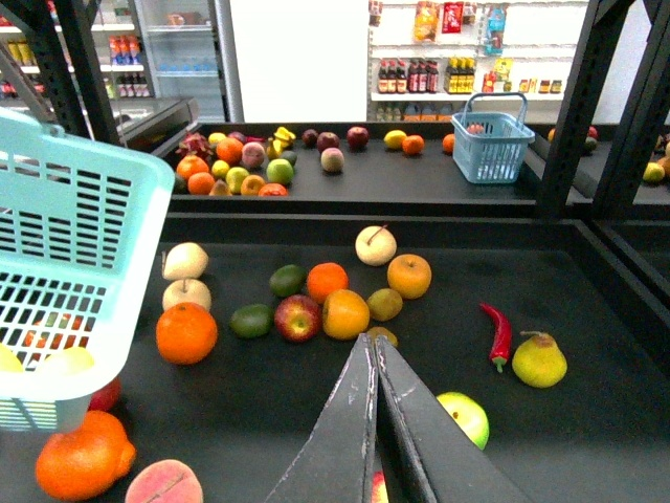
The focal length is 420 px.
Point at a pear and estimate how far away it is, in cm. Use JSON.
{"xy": [539, 359], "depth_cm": 60.7}
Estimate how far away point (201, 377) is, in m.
0.657
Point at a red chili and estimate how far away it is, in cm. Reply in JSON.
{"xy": [499, 332], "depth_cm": 70.1}
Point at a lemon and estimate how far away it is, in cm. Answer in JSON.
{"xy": [64, 362], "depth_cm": 43.0}
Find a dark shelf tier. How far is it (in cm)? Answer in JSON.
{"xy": [586, 439], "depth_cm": 55.9}
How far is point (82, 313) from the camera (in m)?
0.511
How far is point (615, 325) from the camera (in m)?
0.753
